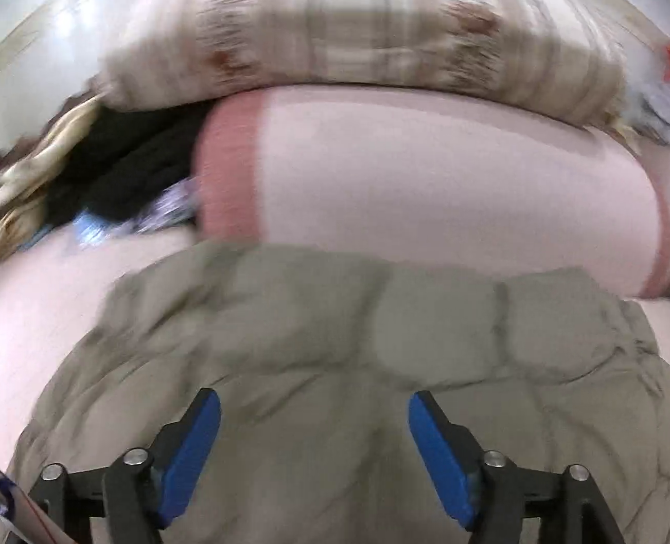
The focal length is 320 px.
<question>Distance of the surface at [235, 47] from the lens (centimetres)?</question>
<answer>about 29.2 cm</answer>
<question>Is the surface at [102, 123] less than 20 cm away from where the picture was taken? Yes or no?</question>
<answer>no</answer>
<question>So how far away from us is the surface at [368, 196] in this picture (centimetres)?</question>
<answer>about 33.1 cm</answer>
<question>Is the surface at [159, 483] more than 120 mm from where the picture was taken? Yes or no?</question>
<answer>no</answer>
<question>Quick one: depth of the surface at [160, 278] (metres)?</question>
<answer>about 0.182 m</answer>
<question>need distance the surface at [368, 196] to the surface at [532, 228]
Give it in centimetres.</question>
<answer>about 20.6 cm</answer>
